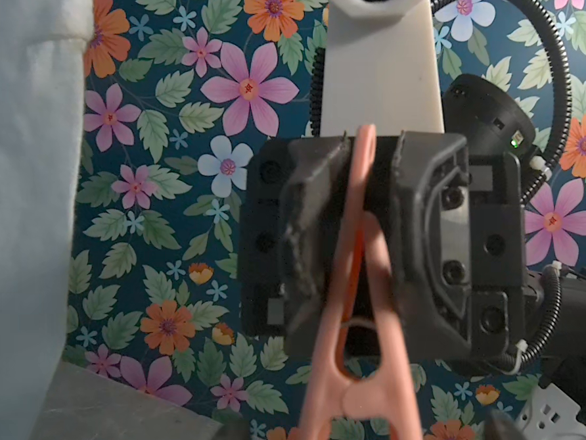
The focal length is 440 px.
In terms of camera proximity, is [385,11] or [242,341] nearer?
[385,11]

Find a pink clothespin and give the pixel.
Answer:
(357,336)

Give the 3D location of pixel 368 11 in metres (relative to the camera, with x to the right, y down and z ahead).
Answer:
(0.027, -0.069, 0.149)

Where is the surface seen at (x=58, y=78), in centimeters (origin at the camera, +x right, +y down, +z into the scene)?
(-8.2, -4.8, 17.4)

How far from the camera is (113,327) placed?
774 millimetres

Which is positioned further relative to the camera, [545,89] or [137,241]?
[137,241]

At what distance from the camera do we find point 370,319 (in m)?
0.11

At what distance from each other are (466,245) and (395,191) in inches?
2.02

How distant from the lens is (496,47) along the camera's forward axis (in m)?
0.60

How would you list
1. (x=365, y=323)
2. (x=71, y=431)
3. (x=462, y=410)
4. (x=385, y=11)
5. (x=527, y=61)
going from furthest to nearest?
(x=462, y=410) > (x=71, y=431) > (x=527, y=61) > (x=385, y=11) > (x=365, y=323)

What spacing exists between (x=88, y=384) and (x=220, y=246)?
26.3cm

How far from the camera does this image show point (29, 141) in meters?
0.18

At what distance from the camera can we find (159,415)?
2.367 feet

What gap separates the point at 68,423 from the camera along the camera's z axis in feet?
2.16

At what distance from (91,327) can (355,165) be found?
0.75m

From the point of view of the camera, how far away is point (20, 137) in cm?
18.4

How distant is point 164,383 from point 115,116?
1.314 ft

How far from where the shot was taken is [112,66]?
69.1 cm
